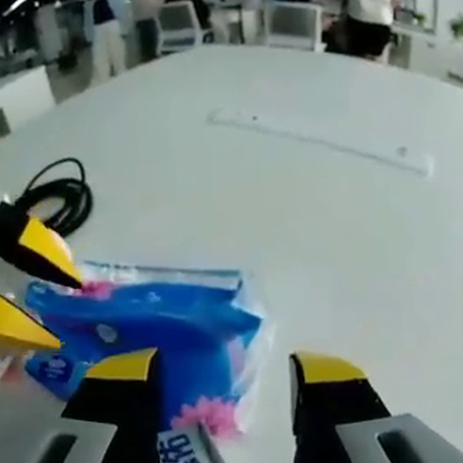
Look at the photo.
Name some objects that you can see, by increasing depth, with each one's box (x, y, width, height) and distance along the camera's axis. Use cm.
1. blue plastic package: [26, 264, 237, 173], 13.9 cm
2. black coiled cable: [15, 157, 78, 81], 27.3 cm
3. white plastic strip: [207, 108, 228, 70], 29.8 cm
4. white chair: [266, 1, 59, 50], 185.7 cm
5. white chair: [157, 1, 49, 53], 230.6 cm

